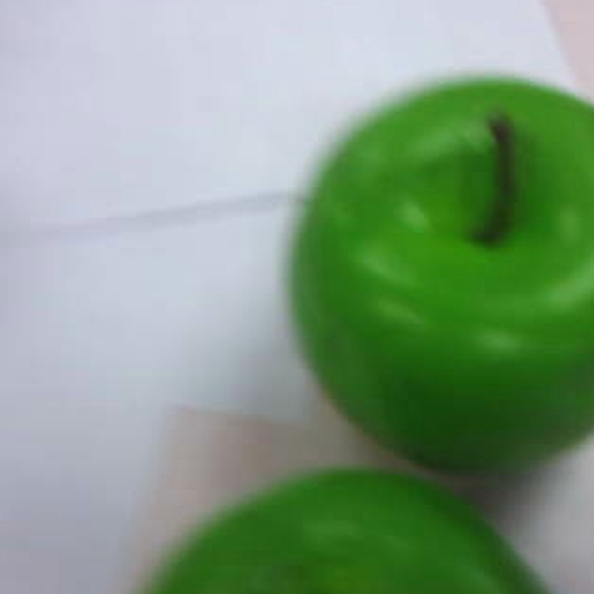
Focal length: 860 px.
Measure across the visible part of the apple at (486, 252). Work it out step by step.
Actual size: about 8.0 cm
Edge pixels: (417, 460), (542, 85)
Apparent size = sqrt((542 - 417)^2 + (460 - 85)^2) = 395 px
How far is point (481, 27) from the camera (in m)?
0.28
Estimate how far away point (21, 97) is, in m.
0.26
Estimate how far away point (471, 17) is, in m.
0.28
